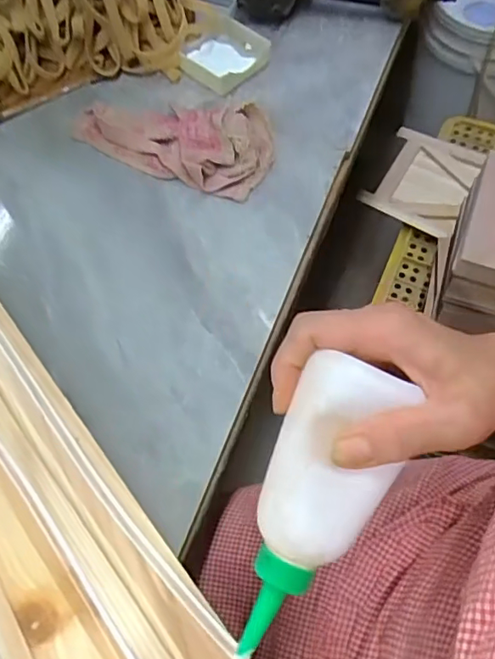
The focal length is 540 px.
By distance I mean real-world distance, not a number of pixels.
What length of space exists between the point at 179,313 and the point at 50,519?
0.645 ft

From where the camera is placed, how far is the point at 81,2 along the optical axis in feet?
1.73

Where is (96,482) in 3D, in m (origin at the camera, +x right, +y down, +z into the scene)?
(-0.086, 0.088, 0.307)

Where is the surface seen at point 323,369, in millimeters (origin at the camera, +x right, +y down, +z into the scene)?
(35, 19, 247)

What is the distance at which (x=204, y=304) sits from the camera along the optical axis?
43.8 centimetres

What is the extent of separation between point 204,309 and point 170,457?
12.1 cm

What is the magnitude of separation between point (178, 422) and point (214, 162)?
0.766 feet

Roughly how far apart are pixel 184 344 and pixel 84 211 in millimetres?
156

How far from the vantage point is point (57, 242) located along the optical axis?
475 mm

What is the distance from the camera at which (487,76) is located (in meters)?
1.12

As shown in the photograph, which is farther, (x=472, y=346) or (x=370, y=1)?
(x=370, y=1)

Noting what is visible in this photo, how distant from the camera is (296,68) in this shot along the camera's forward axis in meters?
0.57

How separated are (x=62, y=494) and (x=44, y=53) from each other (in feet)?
1.54

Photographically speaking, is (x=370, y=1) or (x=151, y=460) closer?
(x=151, y=460)

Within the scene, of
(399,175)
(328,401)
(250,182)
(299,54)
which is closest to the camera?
(328,401)

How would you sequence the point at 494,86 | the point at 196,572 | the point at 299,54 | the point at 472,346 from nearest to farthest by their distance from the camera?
the point at 472,346
the point at 196,572
the point at 299,54
the point at 494,86

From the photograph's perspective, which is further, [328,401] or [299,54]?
[299,54]

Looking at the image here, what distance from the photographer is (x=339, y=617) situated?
0.39 m

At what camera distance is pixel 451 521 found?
37.9 cm

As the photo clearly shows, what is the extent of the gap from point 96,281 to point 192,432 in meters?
0.15

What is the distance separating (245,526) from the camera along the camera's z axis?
46.6 centimetres

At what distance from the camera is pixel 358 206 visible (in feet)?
3.10

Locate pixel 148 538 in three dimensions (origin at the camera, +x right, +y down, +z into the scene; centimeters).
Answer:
(-5.4, 11.5, 28.9)
